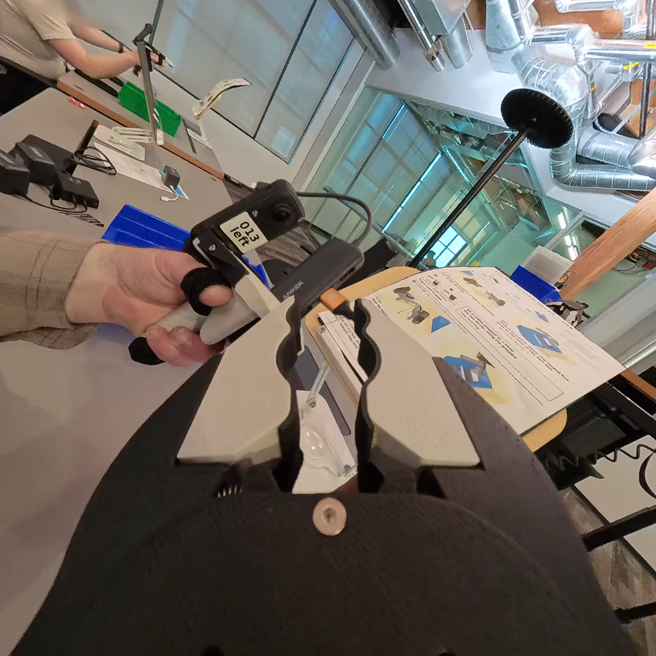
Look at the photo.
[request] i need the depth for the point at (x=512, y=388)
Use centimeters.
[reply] 35.7 cm
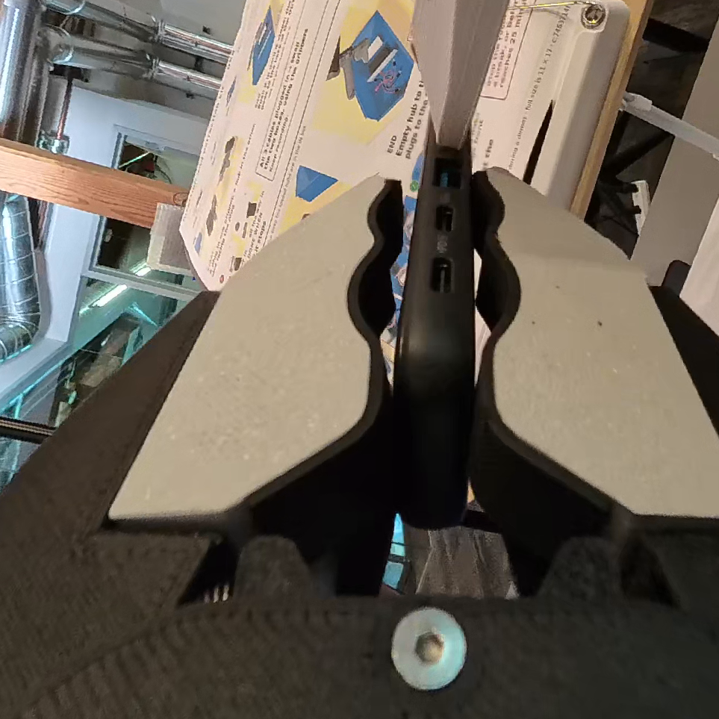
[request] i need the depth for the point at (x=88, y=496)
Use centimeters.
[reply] 7.3 cm
